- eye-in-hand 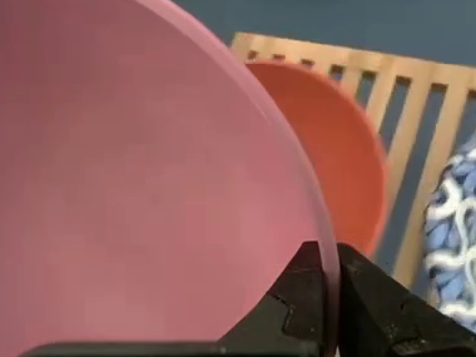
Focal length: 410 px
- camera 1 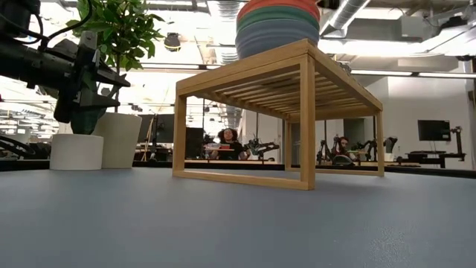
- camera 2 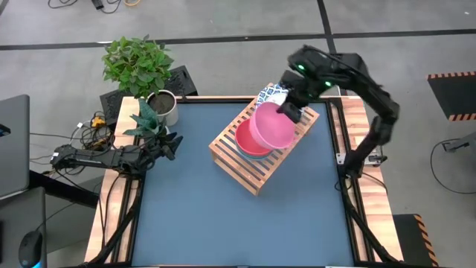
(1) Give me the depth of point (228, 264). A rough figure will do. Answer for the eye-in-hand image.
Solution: 13 cm
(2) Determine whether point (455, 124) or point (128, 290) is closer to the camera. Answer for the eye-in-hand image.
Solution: point (128, 290)
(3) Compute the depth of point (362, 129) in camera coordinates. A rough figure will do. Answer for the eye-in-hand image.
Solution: 22 cm
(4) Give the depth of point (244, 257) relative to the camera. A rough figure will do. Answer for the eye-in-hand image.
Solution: 12 cm
